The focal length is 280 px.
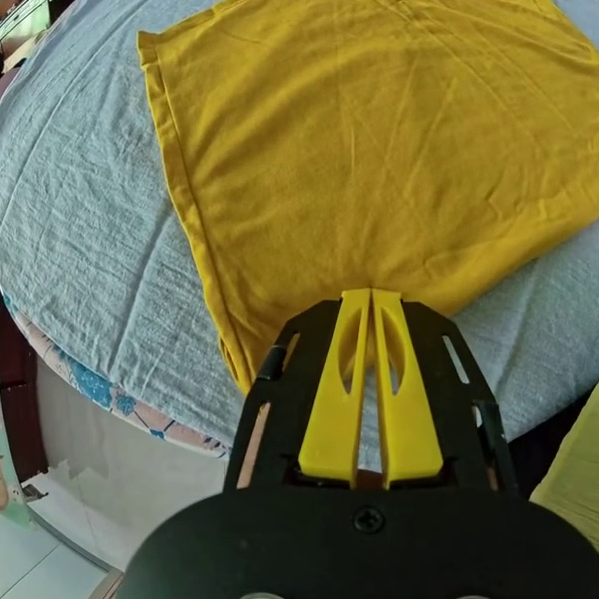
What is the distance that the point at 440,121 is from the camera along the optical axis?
0.578 ft

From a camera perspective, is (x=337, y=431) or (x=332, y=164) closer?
(x=337, y=431)

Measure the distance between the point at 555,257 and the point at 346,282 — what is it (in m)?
0.176

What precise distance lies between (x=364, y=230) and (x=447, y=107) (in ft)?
0.438

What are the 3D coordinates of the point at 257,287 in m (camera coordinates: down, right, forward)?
(-0.008, -0.026, 0.178)

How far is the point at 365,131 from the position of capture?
181mm

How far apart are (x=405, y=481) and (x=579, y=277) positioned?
243 mm

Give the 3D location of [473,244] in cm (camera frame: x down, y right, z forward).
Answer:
(-3.9, 11.8, 16.6)

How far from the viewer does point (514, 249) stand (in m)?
0.158

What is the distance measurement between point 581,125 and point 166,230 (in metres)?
0.407

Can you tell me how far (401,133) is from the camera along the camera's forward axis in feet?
0.585

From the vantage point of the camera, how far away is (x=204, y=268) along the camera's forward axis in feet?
0.583

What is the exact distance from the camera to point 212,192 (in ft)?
0.618

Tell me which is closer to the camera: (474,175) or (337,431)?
(337,431)

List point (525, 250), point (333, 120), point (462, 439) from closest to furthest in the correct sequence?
point (462, 439)
point (525, 250)
point (333, 120)

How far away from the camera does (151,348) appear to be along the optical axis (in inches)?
7.76

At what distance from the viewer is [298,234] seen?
0.181m

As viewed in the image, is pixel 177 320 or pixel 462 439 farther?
pixel 177 320

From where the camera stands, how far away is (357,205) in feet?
0.586

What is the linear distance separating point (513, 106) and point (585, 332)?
0.718ft

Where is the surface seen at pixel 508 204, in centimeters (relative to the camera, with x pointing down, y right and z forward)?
(-7.4, 15.3, 16.5)

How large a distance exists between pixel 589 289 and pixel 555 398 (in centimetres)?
10.3

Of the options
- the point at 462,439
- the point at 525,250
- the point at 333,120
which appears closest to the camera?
the point at 462,439
